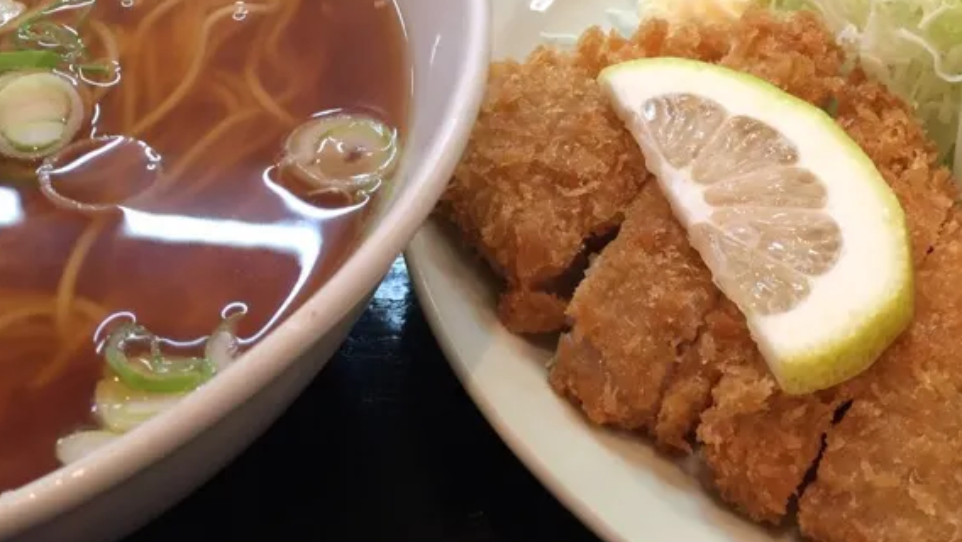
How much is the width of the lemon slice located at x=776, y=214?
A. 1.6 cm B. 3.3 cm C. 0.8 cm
B.
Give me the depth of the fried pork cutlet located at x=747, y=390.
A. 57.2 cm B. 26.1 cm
B.
